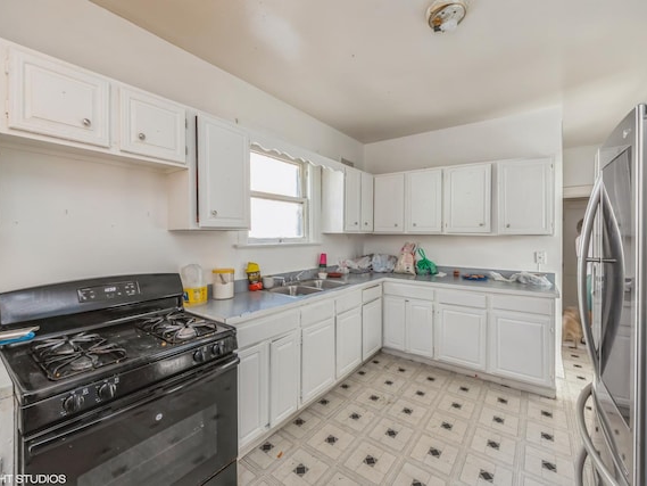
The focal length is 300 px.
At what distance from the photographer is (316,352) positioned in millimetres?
2362

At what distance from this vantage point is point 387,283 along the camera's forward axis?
10.7 ft

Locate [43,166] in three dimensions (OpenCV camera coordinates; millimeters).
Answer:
(-1419, -389, 1591)

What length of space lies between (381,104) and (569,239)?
3.87 m

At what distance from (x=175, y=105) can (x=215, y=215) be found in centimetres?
68

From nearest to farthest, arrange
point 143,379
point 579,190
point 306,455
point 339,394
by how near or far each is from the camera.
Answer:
point 143,379 < point 306,455 < point 339,394 < point 579,190

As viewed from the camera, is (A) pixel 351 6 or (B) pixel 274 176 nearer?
(A) pixel 351 6

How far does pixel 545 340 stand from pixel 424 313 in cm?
103

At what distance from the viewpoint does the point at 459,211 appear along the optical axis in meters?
3.12

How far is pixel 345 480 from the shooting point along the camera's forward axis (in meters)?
1.69

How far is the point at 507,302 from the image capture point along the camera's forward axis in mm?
2591

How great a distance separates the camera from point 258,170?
2.79 meters

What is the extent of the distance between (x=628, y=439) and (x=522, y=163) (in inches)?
105

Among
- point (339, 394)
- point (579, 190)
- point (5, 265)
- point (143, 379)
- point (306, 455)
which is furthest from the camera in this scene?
point (579, 190)

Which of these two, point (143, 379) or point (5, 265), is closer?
point (143, 379)

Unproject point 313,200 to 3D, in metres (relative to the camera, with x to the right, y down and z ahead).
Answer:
(-0.10, -0.47, 3.31)

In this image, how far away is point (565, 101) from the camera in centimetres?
272

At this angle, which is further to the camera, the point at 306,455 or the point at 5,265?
the point at 306,455

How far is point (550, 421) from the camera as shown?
2150 mm

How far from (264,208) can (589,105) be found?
3344 millimetres

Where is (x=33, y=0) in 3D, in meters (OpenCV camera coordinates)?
(-1.44, -1.21, 1.56)

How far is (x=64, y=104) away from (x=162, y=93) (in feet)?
2.42

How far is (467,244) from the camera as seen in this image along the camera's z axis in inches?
132
